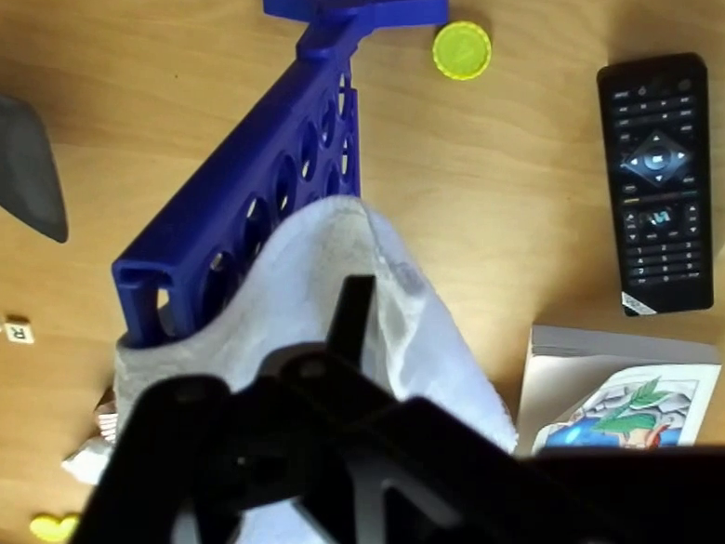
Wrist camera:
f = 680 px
What gripper opening do I need for the yellow disc at (462, 47)?
1. 3.2 cm
2. 2.0 cm
Answer: 1. 3.2 cm
Between the towel at (334, 243) and the blue rack, which is at greater depth?
1. the blue rack
2. the towel
Answer: 1. the blue rack
